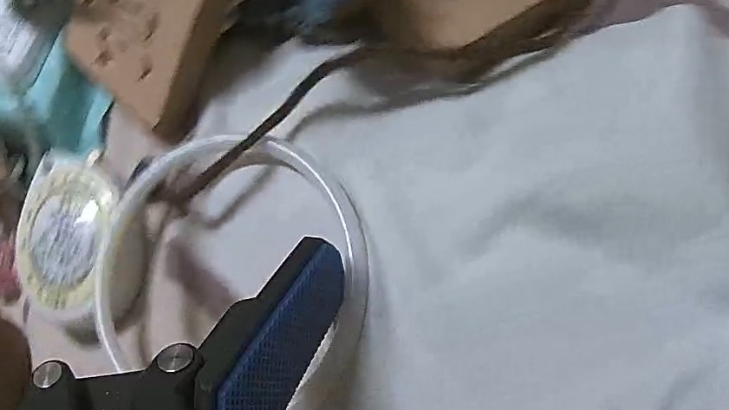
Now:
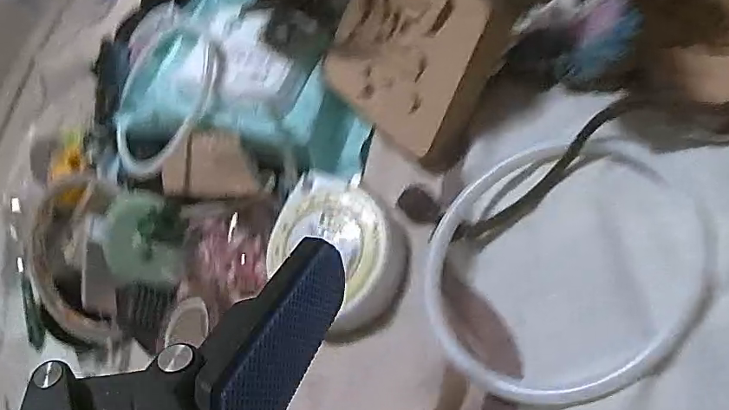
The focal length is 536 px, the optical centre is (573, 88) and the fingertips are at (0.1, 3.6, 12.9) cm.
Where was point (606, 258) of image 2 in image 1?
[339, 224]
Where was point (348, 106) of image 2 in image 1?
[87, 76]
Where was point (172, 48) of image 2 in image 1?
out of view
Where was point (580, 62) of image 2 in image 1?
[308, 10]
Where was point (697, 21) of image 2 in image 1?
out of view
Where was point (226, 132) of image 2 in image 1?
out of view
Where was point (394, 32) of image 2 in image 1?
out of view
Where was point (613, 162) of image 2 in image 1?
[343, 118]
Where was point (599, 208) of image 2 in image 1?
[331, 170]
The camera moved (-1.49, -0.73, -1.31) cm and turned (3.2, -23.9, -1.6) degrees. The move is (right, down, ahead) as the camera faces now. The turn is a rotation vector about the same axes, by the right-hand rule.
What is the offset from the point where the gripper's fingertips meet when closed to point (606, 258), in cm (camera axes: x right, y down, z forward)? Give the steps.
In image 1: (339, 224)
Lens distortion: too large to triangulate
Depth by eye: about 14.7 cm
Right of the camera = (x - centre x) * depth / focal length = (606 - 573) * 14.7 / 536 = 0.9 cm
Down from the camera = (y - centre y) * depth / focal length = (258 - 88) * 14.7 / 536 = 4.7 cm
From the fingertips = (right, down, depth) - fingertips = (0.9, 4.7, 14.7) - (0.1, 3.6, 12.9) = (0.8, 1.1, 1.8) cm
Would the fingertips close on that exact spot? maybe
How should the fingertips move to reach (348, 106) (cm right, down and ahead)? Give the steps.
In image 1: (87, 76)
Lens distortion: too large to triangulate
Depth by eye: about 22.4 cm
Right of the camera: about -10.0 cm
Down from the camera: about 0.8 cm
From the fingertips = (right, down, depth) - fingertips = (-10.0, 0.8, 22.4) - (0.1, 3.6, 12.9) = (-10.1, -2.8, 9.5) cm
Would the fingertips close on that exact spot? no
